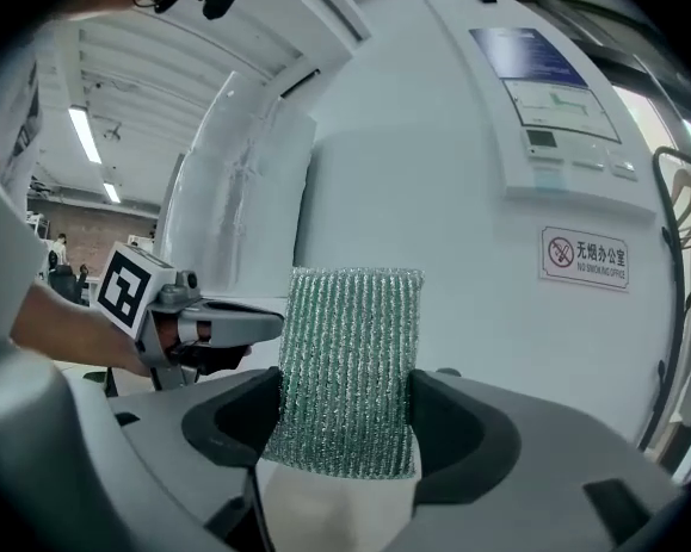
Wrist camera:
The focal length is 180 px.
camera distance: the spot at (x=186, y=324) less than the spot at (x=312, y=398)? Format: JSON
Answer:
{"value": false}
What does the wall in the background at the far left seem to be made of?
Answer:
Brick
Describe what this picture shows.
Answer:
A gripper's dark jaws hold a striped green and silver scrubbing pad in a white-walled room, with a person's arm and another gripper bearing a black-and-white marker at the left.
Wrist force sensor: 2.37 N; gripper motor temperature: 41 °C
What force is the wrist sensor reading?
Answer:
The wrist force sensor reads 2.37 N.
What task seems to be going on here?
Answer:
A gripper is holding up a scrubbing pad, while a second hand-held gripper is held close to it.
